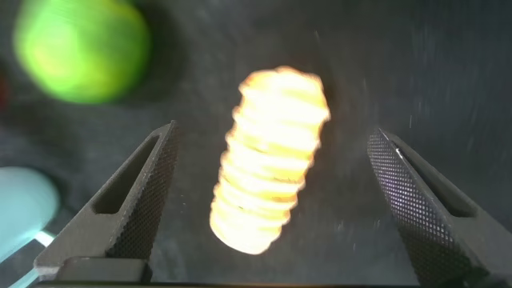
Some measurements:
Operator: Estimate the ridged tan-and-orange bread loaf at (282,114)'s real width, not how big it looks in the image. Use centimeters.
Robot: It measures about 5.8 centimeters.
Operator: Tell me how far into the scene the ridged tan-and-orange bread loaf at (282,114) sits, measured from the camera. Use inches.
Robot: The camera is 6.4 inches from the ridged tan-and-orange bread loaf at (282,114).
